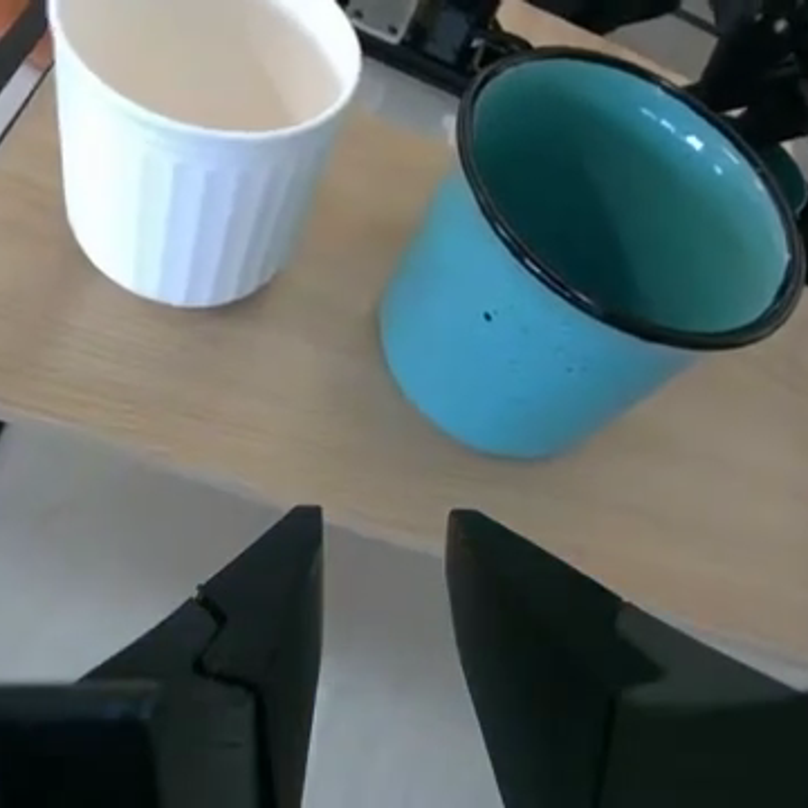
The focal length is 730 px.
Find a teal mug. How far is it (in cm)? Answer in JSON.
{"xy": [602, 261], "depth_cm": 28.1}
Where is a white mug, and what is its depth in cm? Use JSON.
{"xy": [205, 81], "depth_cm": 24.9}
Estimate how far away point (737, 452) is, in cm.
30.6
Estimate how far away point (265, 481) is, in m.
0.243
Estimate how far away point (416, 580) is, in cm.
40.6
